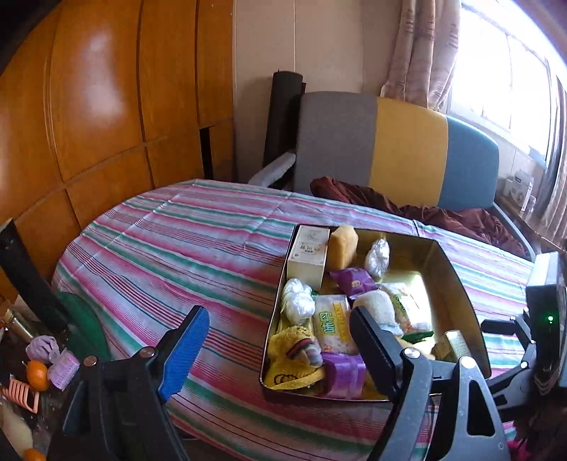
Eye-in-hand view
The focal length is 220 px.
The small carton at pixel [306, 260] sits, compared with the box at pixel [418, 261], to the left in the photo.
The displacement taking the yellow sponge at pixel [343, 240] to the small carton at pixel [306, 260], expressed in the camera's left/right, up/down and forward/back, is 5.7 cm to the left, 2.7 cm down and 1.3 cm back.
